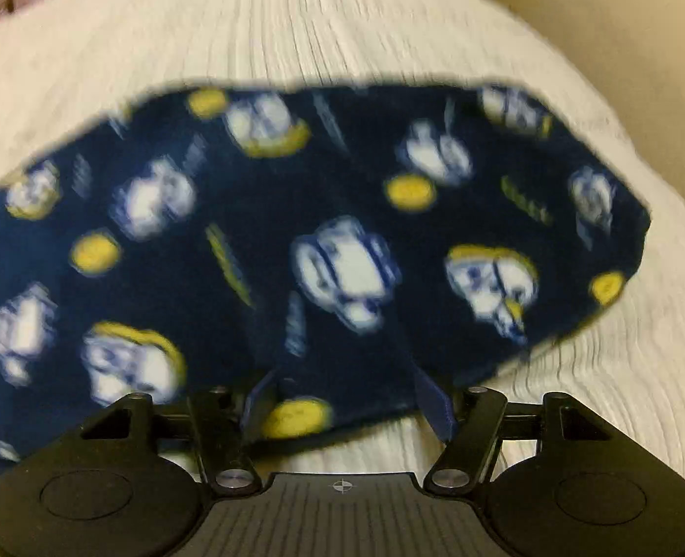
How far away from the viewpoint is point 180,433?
7.9cm

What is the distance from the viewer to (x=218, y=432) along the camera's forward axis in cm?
7.3

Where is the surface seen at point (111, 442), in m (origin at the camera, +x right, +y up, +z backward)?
(-0.048, -0.034, -0.059)

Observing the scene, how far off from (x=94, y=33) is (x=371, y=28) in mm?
465

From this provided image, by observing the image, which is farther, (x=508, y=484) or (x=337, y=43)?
(x=337, y=43)

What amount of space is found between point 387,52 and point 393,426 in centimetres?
40.3

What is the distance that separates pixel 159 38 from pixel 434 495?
1.848 feet

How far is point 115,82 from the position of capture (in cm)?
32.5

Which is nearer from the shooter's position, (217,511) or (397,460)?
(217,511)

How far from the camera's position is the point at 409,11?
1.499 ft

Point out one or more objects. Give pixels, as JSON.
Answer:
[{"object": "garment", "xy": [293, 241]}]

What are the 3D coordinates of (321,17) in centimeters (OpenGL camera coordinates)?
(-2.9, 36.5, -42.0)

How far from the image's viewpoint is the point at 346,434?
0.159 metres

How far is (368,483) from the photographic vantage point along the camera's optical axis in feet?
0.192

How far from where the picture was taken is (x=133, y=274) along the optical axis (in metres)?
0.182

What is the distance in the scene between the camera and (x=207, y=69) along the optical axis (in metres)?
0.337

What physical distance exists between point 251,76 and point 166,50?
0.154 m

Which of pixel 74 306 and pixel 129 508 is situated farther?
pixel 74 306
